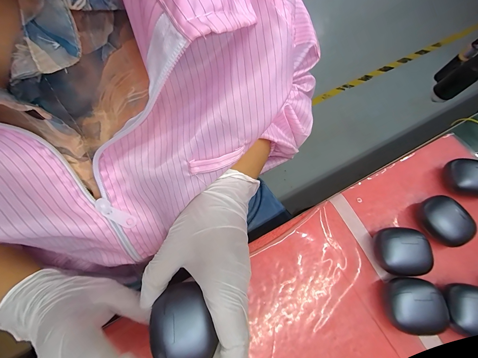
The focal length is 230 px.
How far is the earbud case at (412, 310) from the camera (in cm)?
23.3
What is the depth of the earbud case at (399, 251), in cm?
25.4
